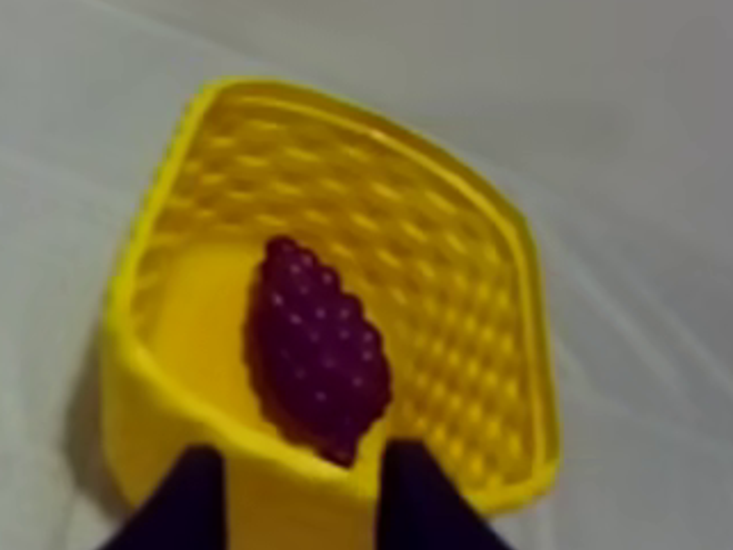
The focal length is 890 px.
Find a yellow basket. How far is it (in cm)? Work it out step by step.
Pixel: (145, 249)
Edges: (118, 257), (561, 464)
Apparent size = √((561 - 118)² + (464 - 257)²) = 489 px
Real size ≈ 17.1 cm
Depth = focal length × real size / apparent size = 890 × 17.1 / 489 = 31.1 cm
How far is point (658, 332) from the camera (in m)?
0.584
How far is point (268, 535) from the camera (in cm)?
29.2
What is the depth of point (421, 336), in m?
0.433
